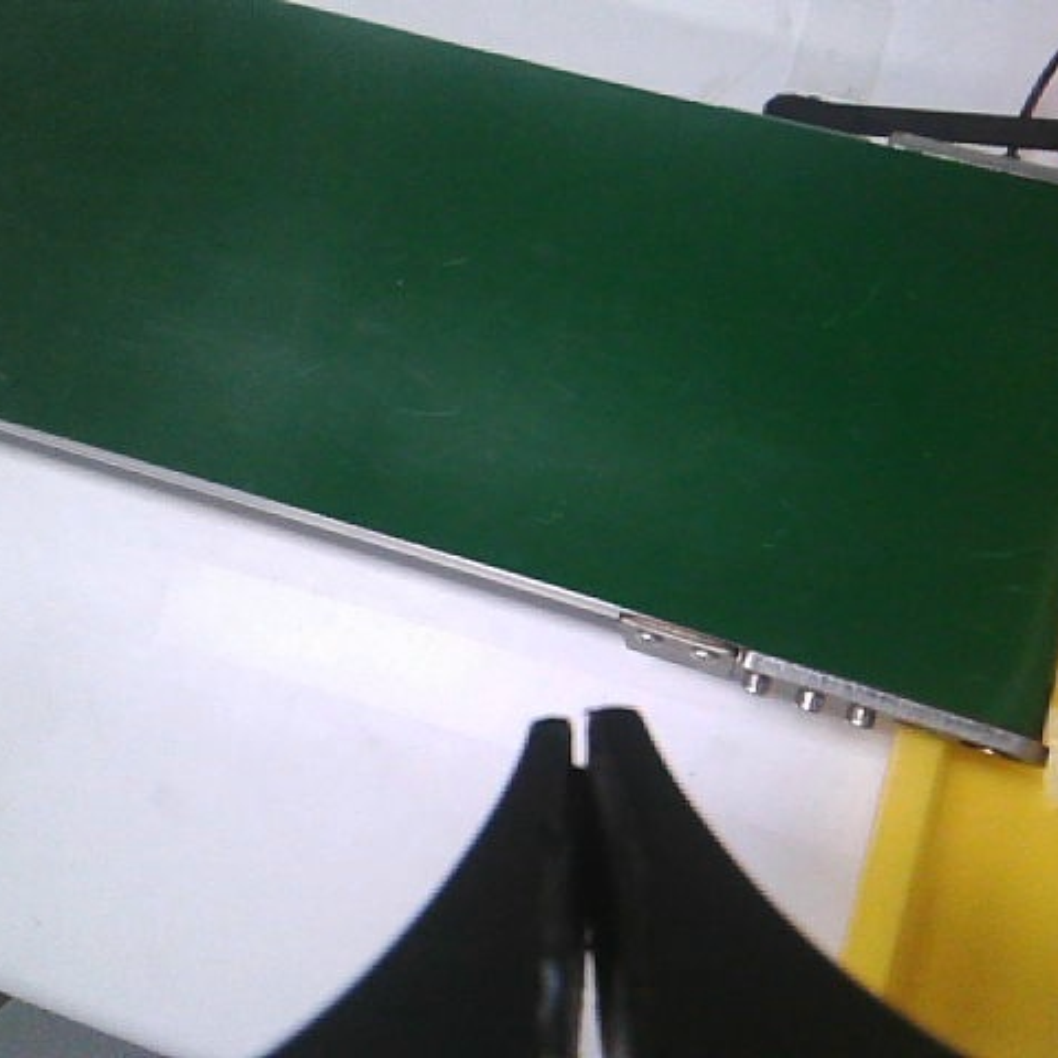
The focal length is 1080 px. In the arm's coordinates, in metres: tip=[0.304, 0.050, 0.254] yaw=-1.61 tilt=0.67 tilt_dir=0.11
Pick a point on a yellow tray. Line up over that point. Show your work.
Yellow tray: at (1032, 935)
Where the gripper would land: (673, 822)
Offset right in the image ≈ 0.100 m
Offset up in the image ≈ -0.033 m
Image right, in the arm's axes = (cos(yaw), sin(yaw)) = (cos(-1.61), sin(-1.61)) = (-0.039, -0.999)
Image up, in the arm's axes = (-sin(yaw), cos(yaw)) = (0.999, -0.039)
Move = offset right × image right + offset up × image up = 0.100 × (-0.039, -0.999) + (-0.033) × (0.999, -0.039) = (-0.037, -0.099) m
Goal = tip + move = (0.304, 0.050) + (-0.037, -0.099) = (0.267, -0.049) m
Distance to move = √((-0.037)² + (-0.099)²) = 0.106 m
Lined up to begin with (within 0.02 m)? 0.106 ≥ 0.02, so no
